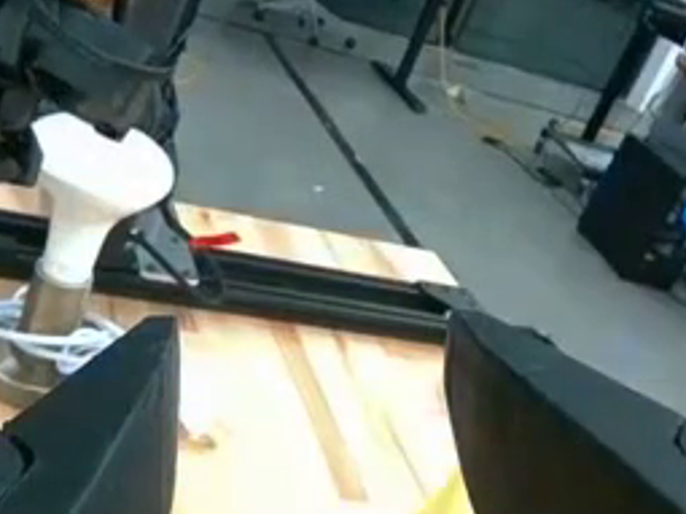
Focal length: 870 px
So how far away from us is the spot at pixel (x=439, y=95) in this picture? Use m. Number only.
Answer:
5.131
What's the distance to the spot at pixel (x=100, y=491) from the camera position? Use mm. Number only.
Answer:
67
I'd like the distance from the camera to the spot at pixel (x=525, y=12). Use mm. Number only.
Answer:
5302
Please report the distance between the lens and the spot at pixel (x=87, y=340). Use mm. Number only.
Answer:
554
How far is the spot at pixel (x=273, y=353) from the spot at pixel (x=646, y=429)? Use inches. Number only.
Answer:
25.2
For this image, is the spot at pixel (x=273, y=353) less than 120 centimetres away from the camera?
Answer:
yep
